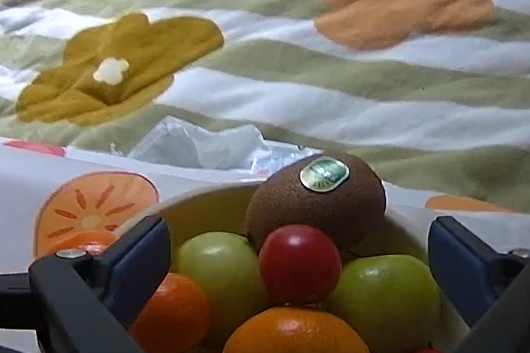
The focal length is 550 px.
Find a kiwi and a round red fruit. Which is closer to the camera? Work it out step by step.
Kiwi: at (342, 203), depth ≈ 23.1 cm
Round red fruit: at (297, 255), depth ≈ 20.1 cm
Depths: 20.1 < 23.1
Closer to the camera: round red fruit
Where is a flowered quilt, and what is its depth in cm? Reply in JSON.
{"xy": [480, 31], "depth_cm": 70.4}
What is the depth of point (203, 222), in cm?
27.9
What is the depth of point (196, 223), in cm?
27.8
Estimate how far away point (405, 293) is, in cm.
21.3
